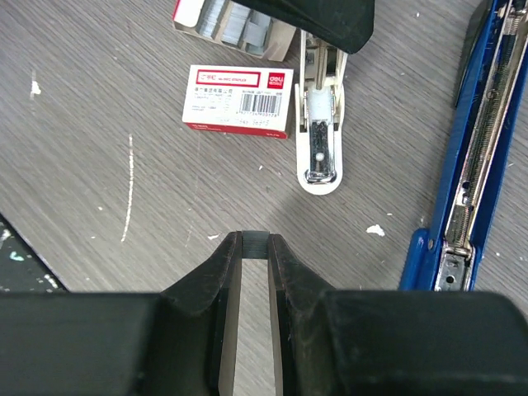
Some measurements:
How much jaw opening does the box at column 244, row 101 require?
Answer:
40mm
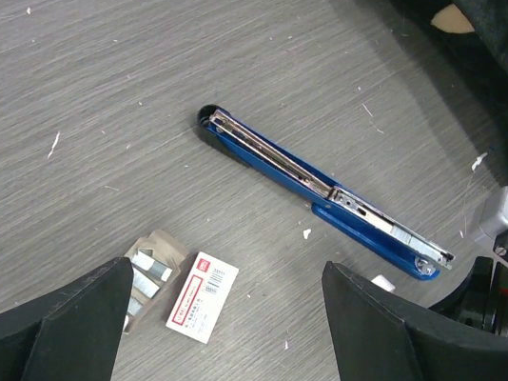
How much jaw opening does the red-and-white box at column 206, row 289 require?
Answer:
36mm
